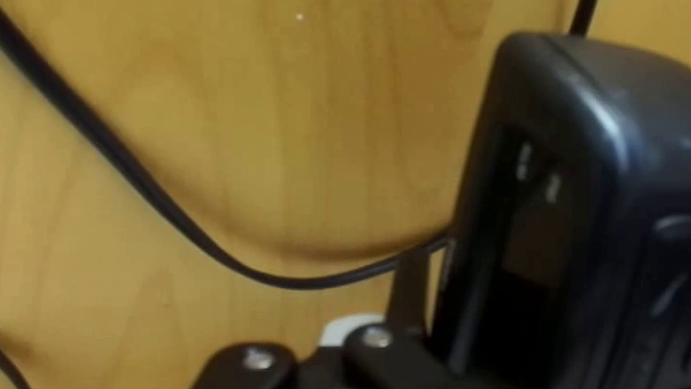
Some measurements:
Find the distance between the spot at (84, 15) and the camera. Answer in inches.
The camera is 6.2 in from the spot at (84, 15).
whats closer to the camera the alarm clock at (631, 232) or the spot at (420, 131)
Should be the alarm clock at (631, 232).
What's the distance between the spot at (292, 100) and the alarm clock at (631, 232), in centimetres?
They're about 10.1 cm apart.
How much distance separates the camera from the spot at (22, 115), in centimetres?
About 16.5 cm from the camera.
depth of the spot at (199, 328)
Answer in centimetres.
Maybe 20.8 cm.
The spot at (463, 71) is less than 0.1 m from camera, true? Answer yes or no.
No
